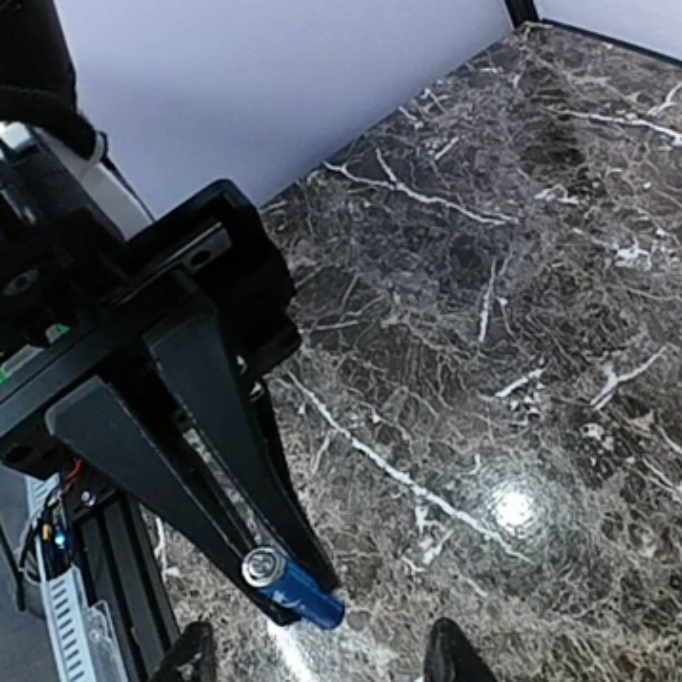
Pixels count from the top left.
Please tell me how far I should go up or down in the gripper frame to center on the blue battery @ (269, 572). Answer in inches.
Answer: 1.0 inches down
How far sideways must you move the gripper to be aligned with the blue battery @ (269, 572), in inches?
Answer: 0.4 inches left
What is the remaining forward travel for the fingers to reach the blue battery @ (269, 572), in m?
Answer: approximately 0.040 meters
